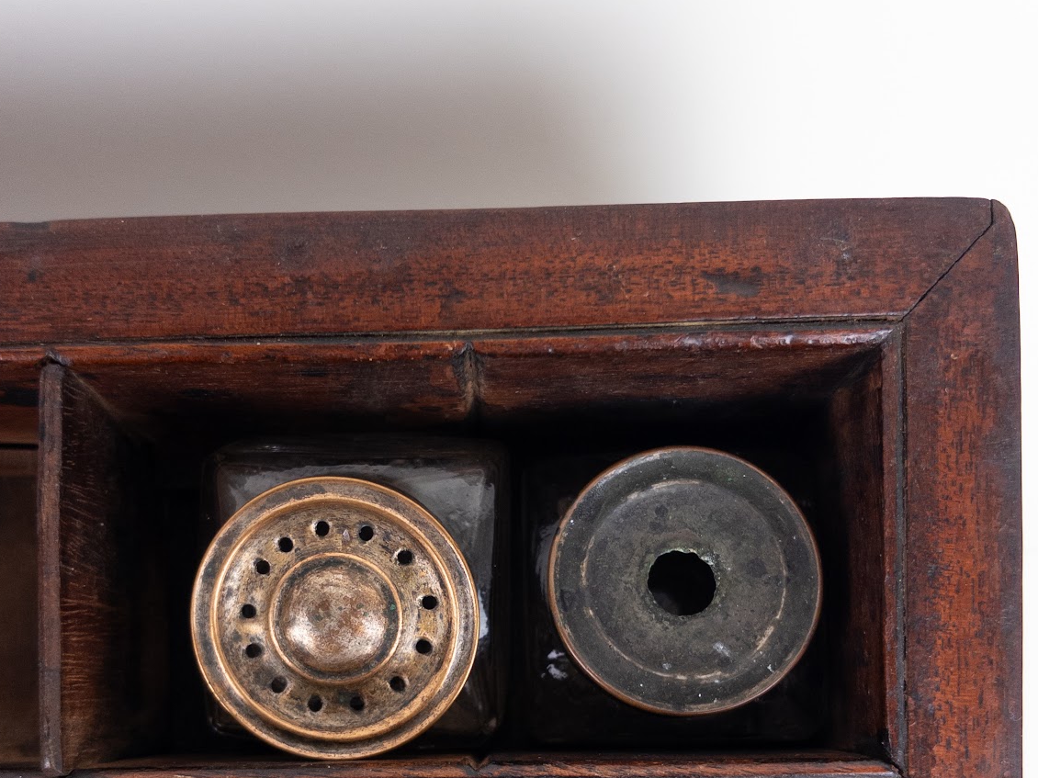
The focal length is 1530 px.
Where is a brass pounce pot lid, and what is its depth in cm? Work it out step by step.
Position in the image: (333, 618)
Endpoints: (202, 562), (468, 672)
Size in pixels = √((468 - 202)² + (672 - 562)²) = 288 px
Actual size ≈ 3.7 cm
Depth = focal length · actual size / size in pixels = 1530 · 3.7 / 288 = 19.7 cm
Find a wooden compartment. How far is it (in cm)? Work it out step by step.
Position in the image: (598, 421)
Endpoints: (46, 545), (892, 486)
Size in pixels = √((892 - 46)² + (545 - 486)²) = 848 px
Actual size ≈ 11.5 cm
Depth = focal length · actual size / size in pixels = 1530 · 11.5 / 848 = 20.7 cm
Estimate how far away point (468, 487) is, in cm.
20.8
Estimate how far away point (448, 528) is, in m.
0.207
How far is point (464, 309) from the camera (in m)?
0.191
